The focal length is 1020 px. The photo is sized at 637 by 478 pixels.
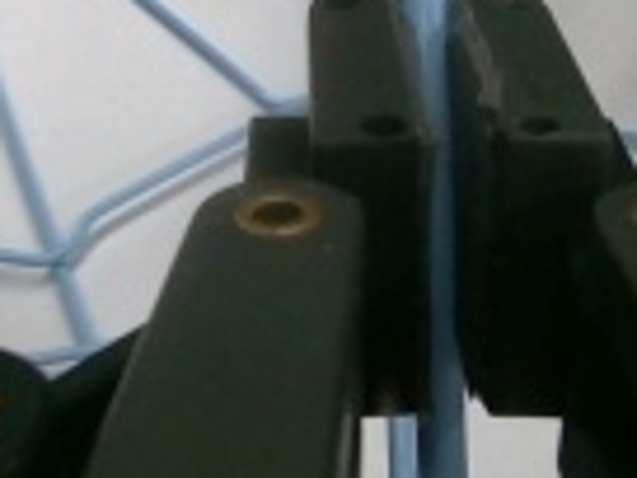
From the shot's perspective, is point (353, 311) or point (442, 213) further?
point (442, 213)

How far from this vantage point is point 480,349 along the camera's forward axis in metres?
0.093

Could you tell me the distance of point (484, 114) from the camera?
9.0 centimetres

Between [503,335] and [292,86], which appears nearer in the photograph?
[503,335]

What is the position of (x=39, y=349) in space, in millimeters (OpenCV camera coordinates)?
(-85, 33, 318)

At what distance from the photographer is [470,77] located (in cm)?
9.7

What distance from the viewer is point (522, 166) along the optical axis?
8.5 centimetres

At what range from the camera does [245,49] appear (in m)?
0.417

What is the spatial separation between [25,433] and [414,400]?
0.042 metres

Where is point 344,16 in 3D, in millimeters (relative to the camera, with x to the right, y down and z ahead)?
(3, -24, 109)

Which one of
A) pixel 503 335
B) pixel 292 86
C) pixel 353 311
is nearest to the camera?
pixel 353 311

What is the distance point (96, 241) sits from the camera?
13.67 inches

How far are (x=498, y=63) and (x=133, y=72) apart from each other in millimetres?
315

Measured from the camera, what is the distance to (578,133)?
8.5cm

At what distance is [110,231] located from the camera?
350 millimetres

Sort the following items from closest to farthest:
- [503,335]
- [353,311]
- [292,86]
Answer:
[353,311] → [503,335] → [292,86]

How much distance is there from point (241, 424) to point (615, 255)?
0.032 m

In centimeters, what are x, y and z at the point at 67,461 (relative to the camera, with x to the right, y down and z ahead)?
(-1.6, 1.4, 6.9)

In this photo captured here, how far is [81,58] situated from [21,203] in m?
0.073

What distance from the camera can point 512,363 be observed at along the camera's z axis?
9.2 centimetres

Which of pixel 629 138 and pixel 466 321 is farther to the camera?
pixel 629 138
